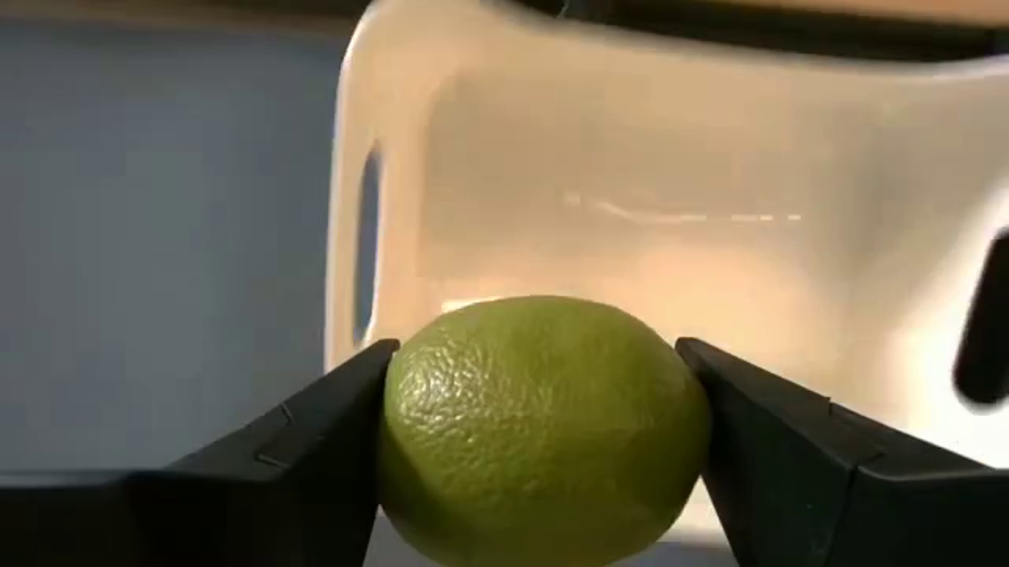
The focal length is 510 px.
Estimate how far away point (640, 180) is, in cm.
21.1
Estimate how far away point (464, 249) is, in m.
0.217
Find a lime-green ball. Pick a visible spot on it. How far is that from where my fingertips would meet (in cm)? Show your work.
Where the fingertips would meet: at (554, 371), depth ≈ 10.9 cm
Lime-green ball: at (544, 422), depth ≈ 7.5 cm
Ahead = object depth - fingertip depth = 7.5 - 10.9 = -3.4 cm
Right of the fingertips ≈ -0.5 cm
Down from the fingertips ≈ 0.2 cm
Straight-line distance = √(ahead² + right² + down²) = √((-3.4)² + (-0.5)² + 0.2²) = 3.4 cm
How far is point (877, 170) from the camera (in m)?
0.203
